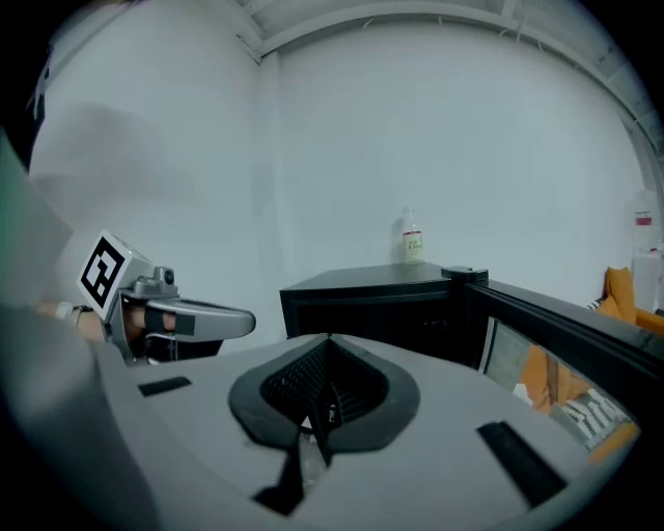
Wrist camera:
From the camera, how far is the surface at x=276, y=188? In m, please. Answer in a sentence.
Answer:
By my estimate, the surface at x=276, y=188 is 0.653m from the camera.
What's the camera's distance to the bottle at x=413, y=245? In m, please. Answer in a sentence.
Answer:
The distance between the lens and the bottle at x=413, y=245 is 0.478m.
I need to know if the surface at x=312, y=298 is closer than 0.2m to the camera.
Answer:
no
For this image, determine the depth of the surface at x=265, y=145. In m, please. Answer in a sentence.
Answer:
Looking through the camera, the surface at x=265, y=145 is about 0.649m away.
Tell me the distance from the viewpoint to the surface at x=238, y=177. In m, please. Answer in a sentence.
Answer:
Along the camera's viewing axis, the surface at x=238, y=177 is 0.601m out.
The surface at x=329, y=277 is how far from the camera? In m, please. Answer in a sentence.
Answer:
The distance between the lens and the surface at x=329, y=277 is 0.452m.
